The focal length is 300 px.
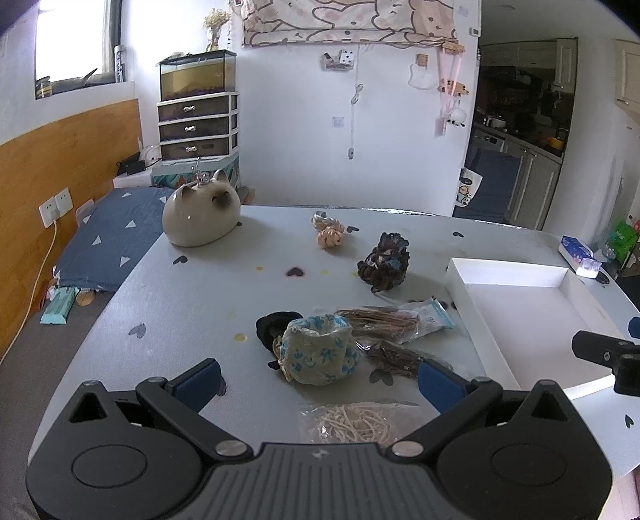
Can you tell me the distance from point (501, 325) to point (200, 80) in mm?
1332

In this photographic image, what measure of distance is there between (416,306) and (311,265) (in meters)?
0.191

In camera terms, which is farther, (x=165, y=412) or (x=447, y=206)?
(x=447, y=206)

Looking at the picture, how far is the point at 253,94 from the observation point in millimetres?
1147

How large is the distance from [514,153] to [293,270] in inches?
109.43

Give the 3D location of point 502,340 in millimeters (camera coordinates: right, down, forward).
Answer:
(272, 71, 381)

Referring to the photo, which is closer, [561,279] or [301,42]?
[561,279]

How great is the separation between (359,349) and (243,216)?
1.462 feet

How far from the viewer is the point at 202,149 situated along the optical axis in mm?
1094

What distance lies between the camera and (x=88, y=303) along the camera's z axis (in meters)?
0.693

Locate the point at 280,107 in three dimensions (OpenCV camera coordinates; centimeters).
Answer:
(-18.0, -86.3, 119.6)

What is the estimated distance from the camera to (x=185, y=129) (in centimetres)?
103.5

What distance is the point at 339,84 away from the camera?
112.0cm

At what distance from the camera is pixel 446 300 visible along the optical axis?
454 millimetres

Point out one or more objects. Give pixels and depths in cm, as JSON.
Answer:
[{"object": "cat figurine", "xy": [201, 215], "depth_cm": 51.7}, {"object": "fish tank", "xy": [197, 75], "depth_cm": 92.8}, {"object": "table", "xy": [192, 296], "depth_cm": 43.5}]

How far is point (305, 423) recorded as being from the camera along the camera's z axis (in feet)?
0.903

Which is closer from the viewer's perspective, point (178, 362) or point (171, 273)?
point (178, 362)

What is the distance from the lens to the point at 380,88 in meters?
1.122
